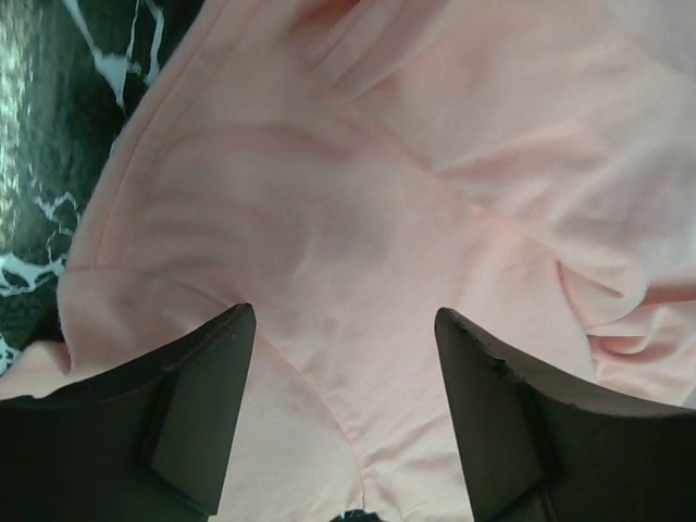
Tell me the distance from the viewpoint to point (191,74).

Maybe 0.121 meters.

Depth reading at point (305,240)?

0.161 meters or so.

From this vantage point, how far off is point (54,280)?

It's about 0.132 meters away.

Depth to point (397,153), please.

It's roughly 0.160 meters from the lens.

Please tell me the depth of point (288,189) as seen from the camera.

About 0.149 meters.

